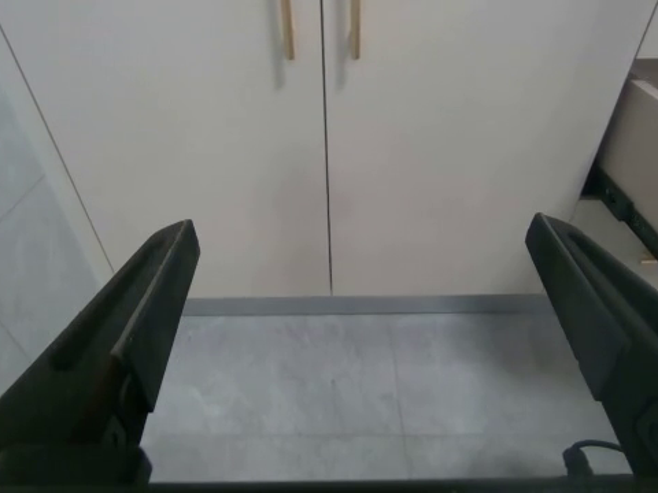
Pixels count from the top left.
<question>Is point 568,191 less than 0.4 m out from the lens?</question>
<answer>nope</answer>
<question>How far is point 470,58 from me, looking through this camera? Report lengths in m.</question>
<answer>0.597 m</answer>
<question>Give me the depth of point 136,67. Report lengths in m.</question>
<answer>0.601 m</answer>
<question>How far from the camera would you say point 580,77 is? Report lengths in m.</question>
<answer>0.611 m</answer>
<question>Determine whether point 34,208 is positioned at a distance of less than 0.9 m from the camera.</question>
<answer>yep</answer>
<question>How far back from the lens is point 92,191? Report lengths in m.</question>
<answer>0.728 m</answer>
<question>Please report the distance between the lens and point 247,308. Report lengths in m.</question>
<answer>1.007 m</answer>
